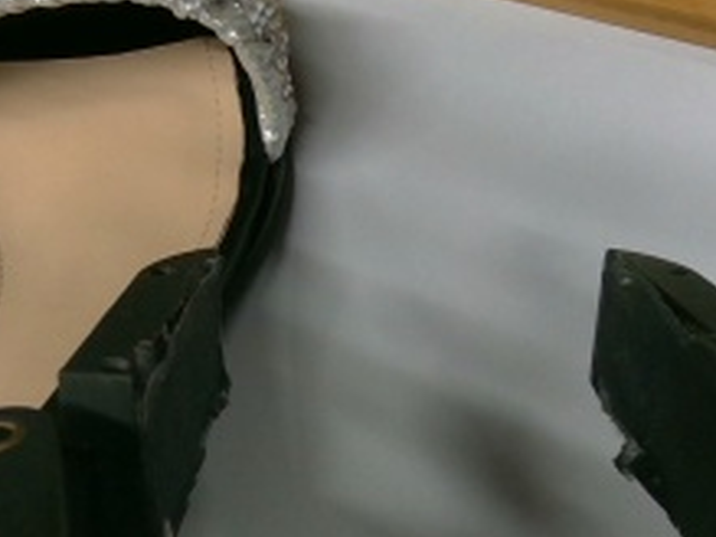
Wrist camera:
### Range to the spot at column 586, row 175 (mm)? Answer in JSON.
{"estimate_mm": 151}

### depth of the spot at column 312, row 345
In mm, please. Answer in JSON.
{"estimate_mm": 150}

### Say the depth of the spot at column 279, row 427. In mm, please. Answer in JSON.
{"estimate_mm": 145}

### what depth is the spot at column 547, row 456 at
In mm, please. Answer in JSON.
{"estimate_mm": 133}

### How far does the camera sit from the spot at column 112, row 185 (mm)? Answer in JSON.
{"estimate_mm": 152}

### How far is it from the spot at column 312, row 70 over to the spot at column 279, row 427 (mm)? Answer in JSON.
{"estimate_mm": 87}

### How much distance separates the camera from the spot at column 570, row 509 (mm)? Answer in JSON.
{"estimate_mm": 129}

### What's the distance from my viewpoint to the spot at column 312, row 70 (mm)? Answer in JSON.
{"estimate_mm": 175}

